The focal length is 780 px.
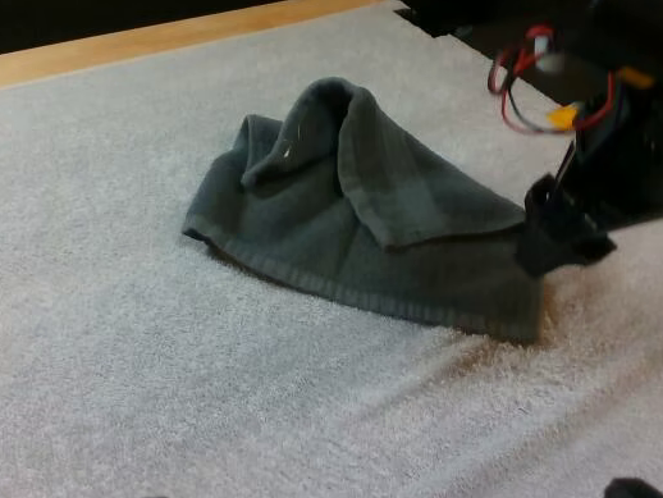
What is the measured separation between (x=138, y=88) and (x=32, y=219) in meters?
0.189

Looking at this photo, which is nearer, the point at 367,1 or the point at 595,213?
the point at 595,213

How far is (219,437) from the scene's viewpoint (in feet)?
1.551

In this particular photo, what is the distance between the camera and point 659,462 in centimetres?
48.7

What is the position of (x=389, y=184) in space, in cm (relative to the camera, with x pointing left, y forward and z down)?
(-4.7, 63.1, -5.2)

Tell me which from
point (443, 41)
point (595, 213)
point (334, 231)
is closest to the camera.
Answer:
point (595, 213)

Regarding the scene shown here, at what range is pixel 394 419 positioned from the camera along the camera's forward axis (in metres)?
0.492

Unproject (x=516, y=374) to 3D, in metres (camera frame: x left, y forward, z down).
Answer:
(-0.125, 0.525, 0.085)

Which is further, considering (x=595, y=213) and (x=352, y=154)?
(x=352, y=154)

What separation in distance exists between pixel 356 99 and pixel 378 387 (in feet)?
0.810

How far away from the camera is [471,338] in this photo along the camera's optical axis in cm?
54.2

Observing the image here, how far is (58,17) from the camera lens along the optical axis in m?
1.087

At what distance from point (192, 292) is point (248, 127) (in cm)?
16.6

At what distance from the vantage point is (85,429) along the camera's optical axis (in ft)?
1.539

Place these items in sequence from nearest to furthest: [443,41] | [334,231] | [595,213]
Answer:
[595,213] → [334,231] → [443,41]

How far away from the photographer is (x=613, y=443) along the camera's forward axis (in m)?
0.494

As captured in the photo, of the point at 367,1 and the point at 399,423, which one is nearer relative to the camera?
the point at 399,423

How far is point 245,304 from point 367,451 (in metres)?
0.139

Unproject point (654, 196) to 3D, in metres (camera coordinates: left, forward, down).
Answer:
(-0.173, 0.415, -0.028)

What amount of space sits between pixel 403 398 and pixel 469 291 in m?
0.105

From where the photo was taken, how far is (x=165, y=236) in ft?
1.934

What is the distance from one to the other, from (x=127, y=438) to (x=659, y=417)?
339mm

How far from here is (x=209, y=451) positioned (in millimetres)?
466
